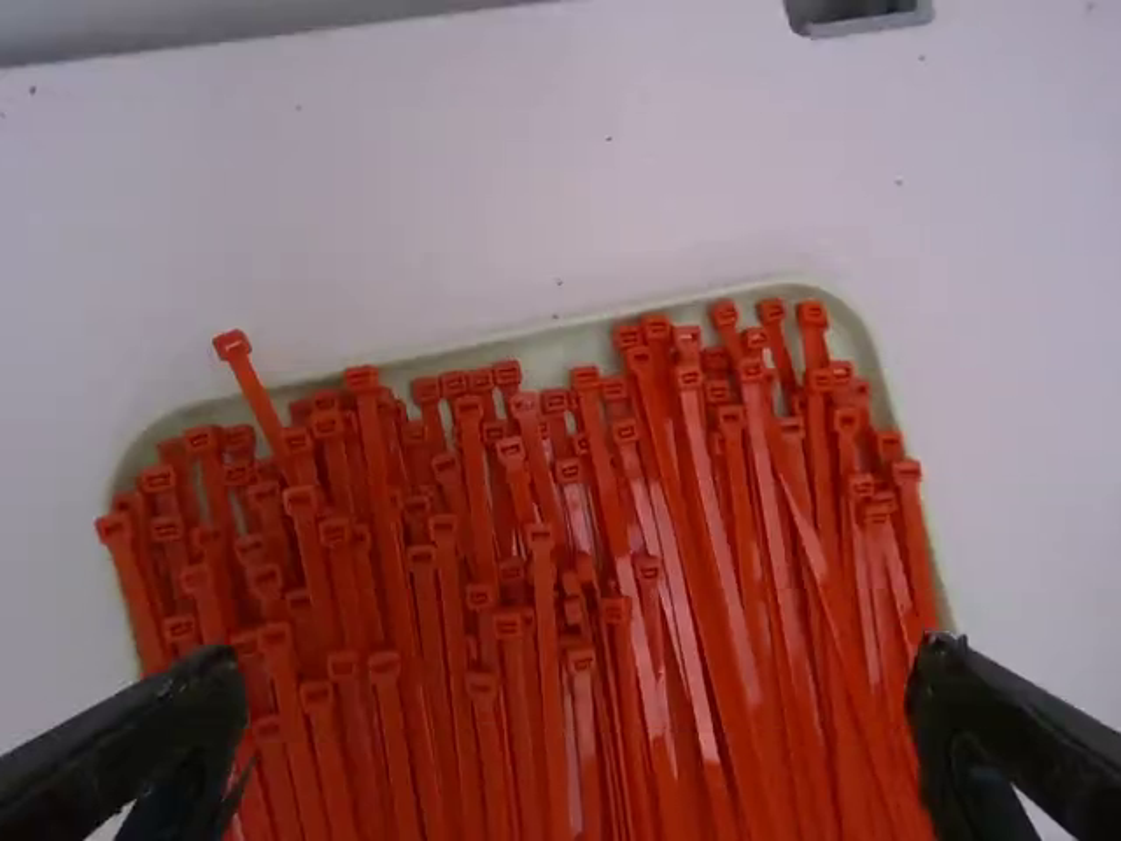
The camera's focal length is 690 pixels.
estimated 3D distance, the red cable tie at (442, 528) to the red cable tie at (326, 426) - 4.8 cm
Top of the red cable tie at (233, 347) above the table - 1.6 cm
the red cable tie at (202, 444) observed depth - 21.3 cm
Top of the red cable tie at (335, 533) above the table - 1.7 cm
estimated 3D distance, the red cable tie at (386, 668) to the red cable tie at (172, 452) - 9.5 cm
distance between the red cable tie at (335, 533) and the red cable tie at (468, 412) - 5.7 cm
